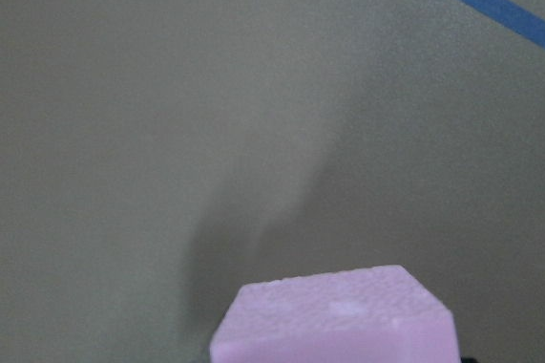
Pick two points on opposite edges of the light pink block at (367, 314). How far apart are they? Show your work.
Actual size ~ 6.4 cm
Endpoints: (226, 314), (450, 314)
Size in the image = 450 - 226 = 224 px
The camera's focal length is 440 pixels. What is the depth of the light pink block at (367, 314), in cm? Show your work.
Distance from the camera = focal length * actual size / size in the image = 440 * 6.4 / 224 = 12.6 cm
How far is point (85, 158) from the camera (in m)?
0.17
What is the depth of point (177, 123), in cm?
17.3
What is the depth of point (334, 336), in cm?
10.8
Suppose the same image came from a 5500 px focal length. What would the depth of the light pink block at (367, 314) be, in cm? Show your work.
Distance from the camera = focal length * actual size / size in the image = 5500 * 6.4 / 224 = 157.1 cm
